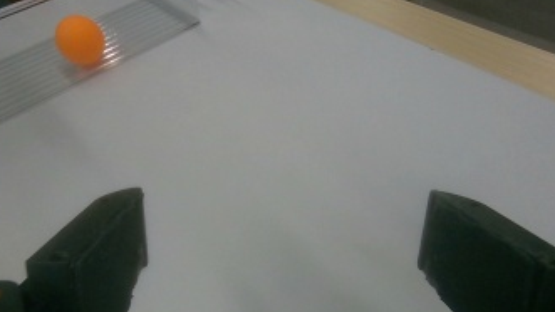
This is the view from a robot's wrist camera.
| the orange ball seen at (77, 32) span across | 0.038 m |
